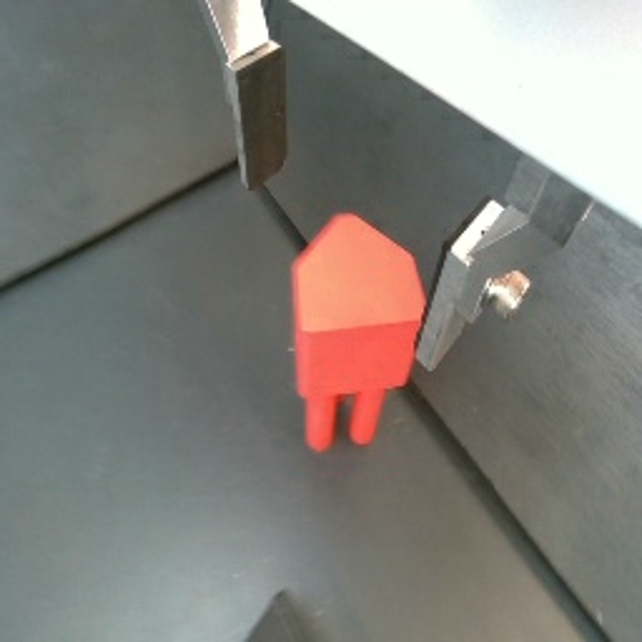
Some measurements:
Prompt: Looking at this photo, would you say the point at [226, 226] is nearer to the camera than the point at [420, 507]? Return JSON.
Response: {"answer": false}

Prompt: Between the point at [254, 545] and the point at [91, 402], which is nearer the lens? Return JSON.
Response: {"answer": "point at [254, 545]"}

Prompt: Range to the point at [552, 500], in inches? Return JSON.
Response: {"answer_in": 7.9}

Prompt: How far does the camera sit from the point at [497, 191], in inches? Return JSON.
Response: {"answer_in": 9.0}

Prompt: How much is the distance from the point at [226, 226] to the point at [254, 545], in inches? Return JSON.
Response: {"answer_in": 7.5}

